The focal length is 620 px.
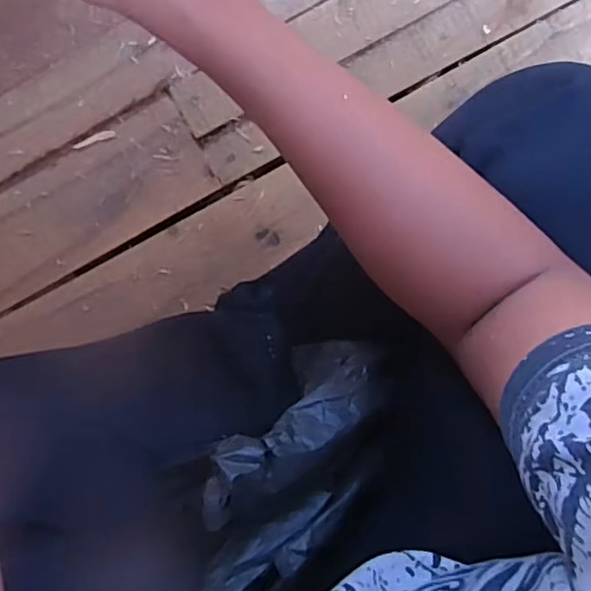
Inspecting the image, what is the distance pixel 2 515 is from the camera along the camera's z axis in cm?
66.9

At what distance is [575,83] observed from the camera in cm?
38.6

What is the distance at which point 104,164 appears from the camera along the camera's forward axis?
1.994 ft

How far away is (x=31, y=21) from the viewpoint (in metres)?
0.596

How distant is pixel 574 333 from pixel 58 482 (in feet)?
1.895

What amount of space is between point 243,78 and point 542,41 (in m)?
0.343

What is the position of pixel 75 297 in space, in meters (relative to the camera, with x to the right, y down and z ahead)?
(-0.202, -0.003, 0.631)

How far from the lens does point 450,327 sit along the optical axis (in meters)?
0.354

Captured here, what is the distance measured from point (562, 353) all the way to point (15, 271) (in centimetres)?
53.4

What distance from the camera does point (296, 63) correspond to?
306 mm

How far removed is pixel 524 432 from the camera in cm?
27.9

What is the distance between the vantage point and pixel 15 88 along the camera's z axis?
0.610 meters

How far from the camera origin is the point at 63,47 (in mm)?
596

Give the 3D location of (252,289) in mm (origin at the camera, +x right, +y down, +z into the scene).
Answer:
(-33, -10, 581)

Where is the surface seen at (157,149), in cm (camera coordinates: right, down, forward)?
(-12.2, -14.1, 59.4)
